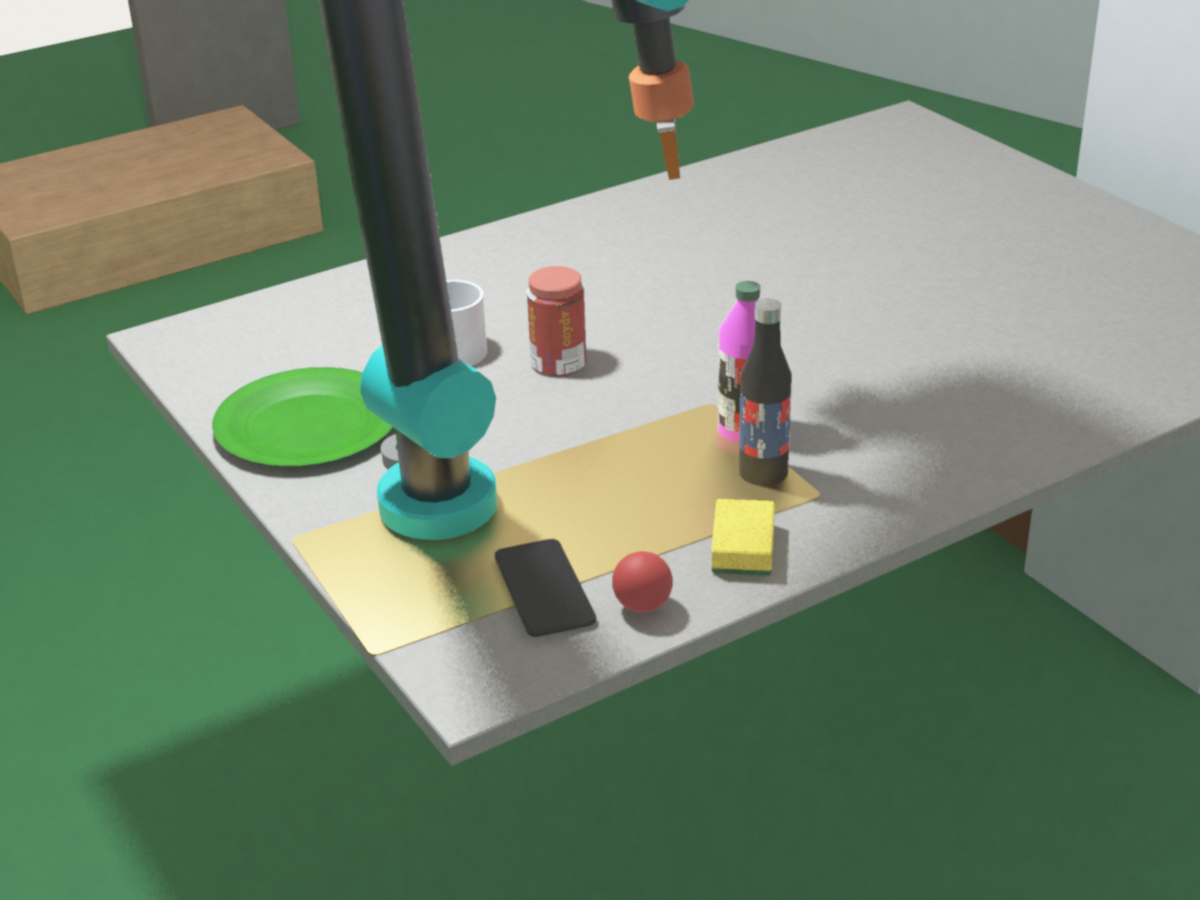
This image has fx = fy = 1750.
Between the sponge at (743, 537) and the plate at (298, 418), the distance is 0.6 m.
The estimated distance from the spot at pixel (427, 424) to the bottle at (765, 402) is 0.4 m.
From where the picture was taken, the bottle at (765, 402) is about 2.0 m away.
